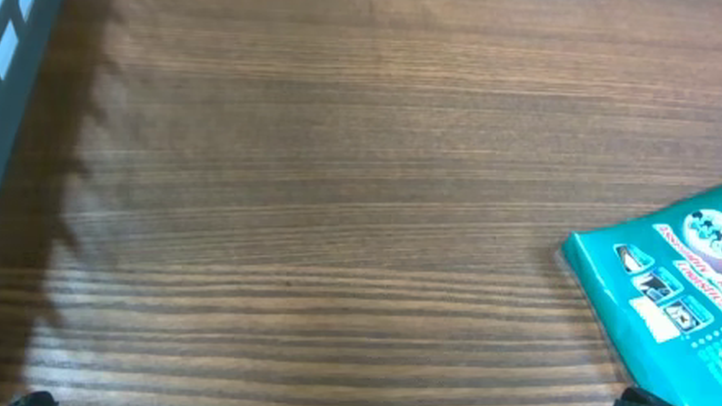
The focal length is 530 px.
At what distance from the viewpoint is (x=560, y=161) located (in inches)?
12.08

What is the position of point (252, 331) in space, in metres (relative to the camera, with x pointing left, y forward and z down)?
(0.046, 0.224, 0.055)

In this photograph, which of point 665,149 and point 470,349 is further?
point 665,149

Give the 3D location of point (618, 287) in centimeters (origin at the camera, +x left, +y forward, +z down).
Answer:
(-11.9, 24.7, 3.9)

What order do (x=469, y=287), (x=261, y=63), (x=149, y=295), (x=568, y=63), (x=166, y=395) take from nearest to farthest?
(x=166, y=395) → (x=149, y=295) → (x=469, y=287) → (x=261, y=63) → (x=568, y=63)

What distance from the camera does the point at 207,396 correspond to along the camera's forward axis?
0.21m

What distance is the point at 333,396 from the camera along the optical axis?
21.4 centimetres

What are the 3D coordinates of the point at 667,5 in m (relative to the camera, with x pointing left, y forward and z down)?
(-0.228, 0.411, -0.147)

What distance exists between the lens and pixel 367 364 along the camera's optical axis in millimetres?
224

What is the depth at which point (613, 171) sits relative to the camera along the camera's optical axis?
0.31 metres

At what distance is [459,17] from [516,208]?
0.15m

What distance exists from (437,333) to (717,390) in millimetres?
119

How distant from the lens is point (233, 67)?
30.5 cm

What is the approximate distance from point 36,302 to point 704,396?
282mm

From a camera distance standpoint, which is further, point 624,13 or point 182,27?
point 624,13

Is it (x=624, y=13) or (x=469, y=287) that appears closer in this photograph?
(x=469, y=287)

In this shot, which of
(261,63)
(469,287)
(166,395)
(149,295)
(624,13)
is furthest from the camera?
(624,13)

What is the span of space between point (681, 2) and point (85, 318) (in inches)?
17.99

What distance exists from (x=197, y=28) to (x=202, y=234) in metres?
0.14

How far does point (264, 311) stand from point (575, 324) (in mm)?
145

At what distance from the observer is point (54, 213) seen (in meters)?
0.24

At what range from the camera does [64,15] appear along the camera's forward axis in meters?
0.31

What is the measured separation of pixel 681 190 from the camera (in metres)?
0.31
